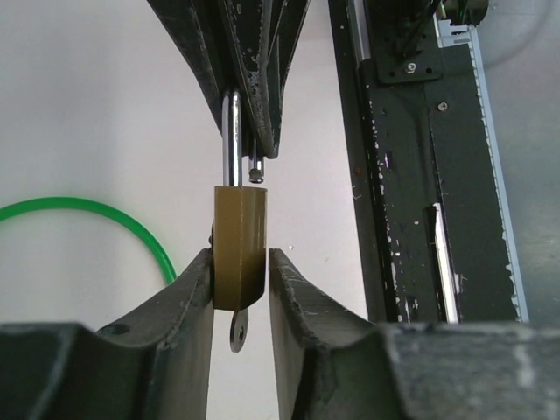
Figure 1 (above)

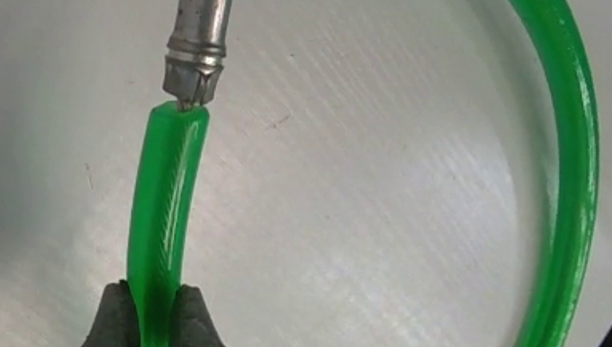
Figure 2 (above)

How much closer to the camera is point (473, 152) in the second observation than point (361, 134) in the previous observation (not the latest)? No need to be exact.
17 cm

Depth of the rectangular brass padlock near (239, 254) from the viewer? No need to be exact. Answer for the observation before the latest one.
12 cm

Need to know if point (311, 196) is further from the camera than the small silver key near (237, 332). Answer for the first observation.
yes

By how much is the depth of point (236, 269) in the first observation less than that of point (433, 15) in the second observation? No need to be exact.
11 cm

